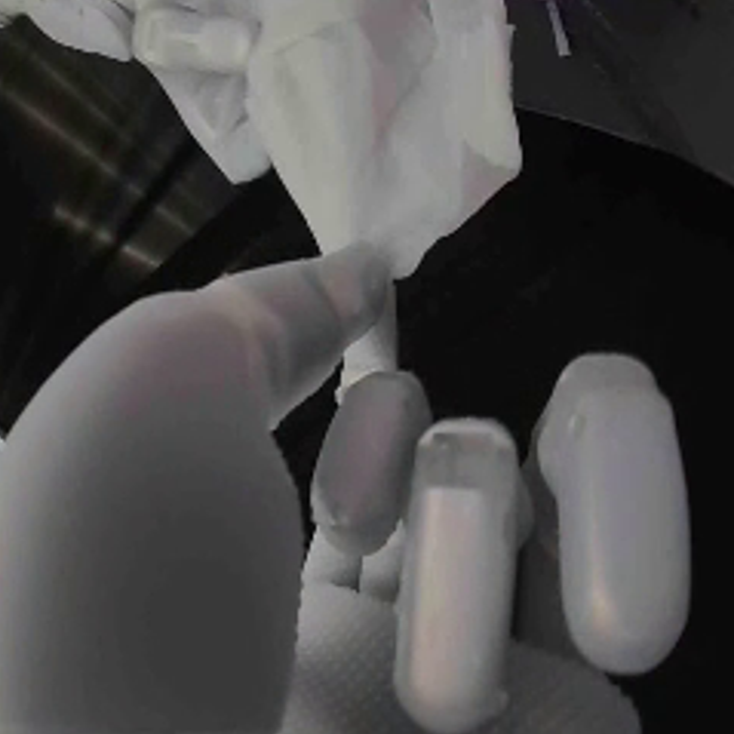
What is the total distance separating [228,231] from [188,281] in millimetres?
183

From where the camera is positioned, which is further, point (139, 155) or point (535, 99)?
point (139, 155)

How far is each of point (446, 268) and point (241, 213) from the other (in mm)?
735

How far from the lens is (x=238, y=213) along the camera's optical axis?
124.6 centimetres

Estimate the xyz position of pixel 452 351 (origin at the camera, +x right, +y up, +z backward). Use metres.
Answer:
(0.154, 0.023, -0.751)

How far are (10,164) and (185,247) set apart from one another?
604 mm

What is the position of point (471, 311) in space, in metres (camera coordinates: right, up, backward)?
(0.191, 0.081, -0.758)

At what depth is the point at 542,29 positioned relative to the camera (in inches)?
12.59

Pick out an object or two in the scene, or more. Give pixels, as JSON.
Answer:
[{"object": "mask", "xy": [382, 84]}]

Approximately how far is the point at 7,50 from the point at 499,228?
1320mm

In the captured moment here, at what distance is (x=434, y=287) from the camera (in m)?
0.819

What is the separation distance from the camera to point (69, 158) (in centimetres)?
96.6

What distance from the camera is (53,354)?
1180mm

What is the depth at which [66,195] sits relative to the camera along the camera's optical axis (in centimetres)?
100.6

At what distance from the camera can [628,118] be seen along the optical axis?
29.1 centimetres

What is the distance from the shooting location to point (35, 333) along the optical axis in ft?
3.699

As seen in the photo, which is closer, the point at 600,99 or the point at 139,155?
the point at 600,99
